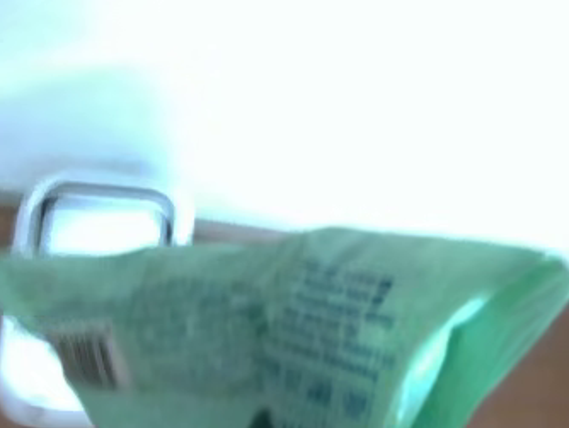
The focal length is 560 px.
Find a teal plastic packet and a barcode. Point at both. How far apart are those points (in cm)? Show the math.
Teal plastic packet: at (348, 328), depth ≈ 7.4 cm
Barcode: at (82, 348), depth ≈ 11.6 cm
Difference across the image ≈ 5.5 cm
Depth difference = 11.6 - 7.4 = 4.2 cm
Straight-line distance = √(difference across the image² + depth difference²) = √(5.5² + 4.2²) = 6.9 cm
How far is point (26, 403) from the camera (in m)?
0.310
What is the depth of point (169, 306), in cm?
10.6
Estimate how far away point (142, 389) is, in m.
0.110
